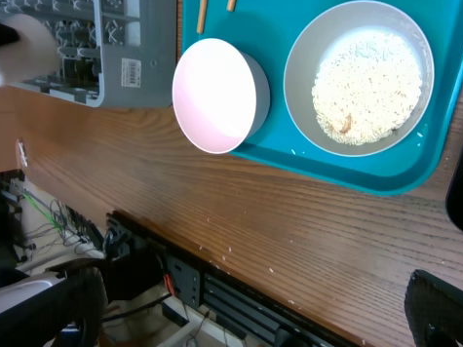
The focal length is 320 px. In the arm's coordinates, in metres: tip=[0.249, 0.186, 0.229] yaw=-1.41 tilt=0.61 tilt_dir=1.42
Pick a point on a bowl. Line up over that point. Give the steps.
Bowl: pixel (220, 85)
Spot straight below the gripper: (400, 154)
Gap right in the image ~ -0.190 m
Gap up in the image ~ 0.060 m
Image right, in the arm's axes = (cos(yaw), sin(yaw)) = (cos(-1.41), sin(-1.41)) = (0.160, -0.987)
Image up, in the arm's axes = (-sin(yaw), cos(yaw)) = (0.987, 0.160)
Move = gap right * image right + gap up * image up = -0.190 * (0.160, -0.987) + 0.060 * (0.987, 0.160) = (0.029, 0.197) m
Target = tip + move = (0.249, 0.186) + (0.029, 0.197) = (0.278, 0.383) m
Distance to move = sqrt(0.029**2 + 0.197**2) = 0.199 m
Lined up to begin with (within 0.02 m)? 0.199 >= 0.02, so no
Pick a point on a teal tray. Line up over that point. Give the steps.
Teal tray: pixel (261, 28)
Spot straight below the gripper: (400, 154)
Gap right in the image ~ -0.151 m
Gap up in the image ~ 0.120 m
Image right, in the arm's axes = (cos(yaw), sin(yaw)) = (cos(-1.41), sin(-1.41)) = (0.160, -0.987)
Image up, in the arm's axes = (-sin(yaw), cos(yaw)) = (0.987, 0.160)
Move = gap right * image right + gap up * image up = -0.151 * (0.160, -0.987) + 0.120 * (0.987, 0.160) = (0.094, 0.168) m
Target = tip + move = (0.249, 0.186) + (0.094, 0.168) = (0.343, 0.354) m
Distance to move = sqrt(0.094**2 + 0.168**2) = 0.193 m
Lined up to begin with (within 0.02 m)? 0.193 >= 0.02, so no
